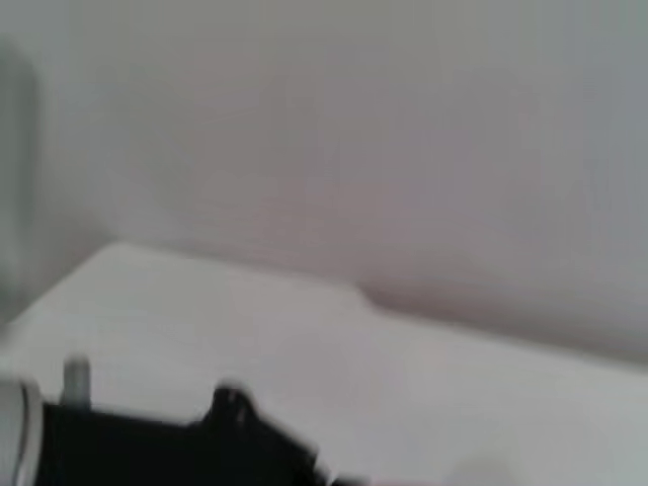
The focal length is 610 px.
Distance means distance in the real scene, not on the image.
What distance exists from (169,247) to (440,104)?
31.8 cm

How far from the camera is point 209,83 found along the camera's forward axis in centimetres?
53.5

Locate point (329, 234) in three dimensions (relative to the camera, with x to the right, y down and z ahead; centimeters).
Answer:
(-0.1, -0.9, 56.8)

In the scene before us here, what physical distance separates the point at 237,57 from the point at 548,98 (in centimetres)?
25.2

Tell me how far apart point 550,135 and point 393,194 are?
13.6 cm

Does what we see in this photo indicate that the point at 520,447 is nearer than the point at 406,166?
Yes

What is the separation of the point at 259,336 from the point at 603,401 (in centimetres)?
26.9

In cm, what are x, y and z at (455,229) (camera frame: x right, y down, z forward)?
(10.9, -1.3, 53.7)

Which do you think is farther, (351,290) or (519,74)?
(351,290)

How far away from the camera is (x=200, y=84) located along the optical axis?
0.537 meters

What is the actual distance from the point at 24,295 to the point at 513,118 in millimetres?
577

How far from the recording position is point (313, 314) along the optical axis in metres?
0.537

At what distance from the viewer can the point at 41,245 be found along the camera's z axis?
0.697 metres

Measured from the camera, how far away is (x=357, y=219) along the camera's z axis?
0.556 metres

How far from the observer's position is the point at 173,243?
63.7cm

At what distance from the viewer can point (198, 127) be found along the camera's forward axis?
553 millimetres

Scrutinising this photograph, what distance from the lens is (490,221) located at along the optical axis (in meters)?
0.524

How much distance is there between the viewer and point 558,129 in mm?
472

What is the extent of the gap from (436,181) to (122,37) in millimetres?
299

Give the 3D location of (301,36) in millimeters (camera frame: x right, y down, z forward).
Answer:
(-24, -167, 496)
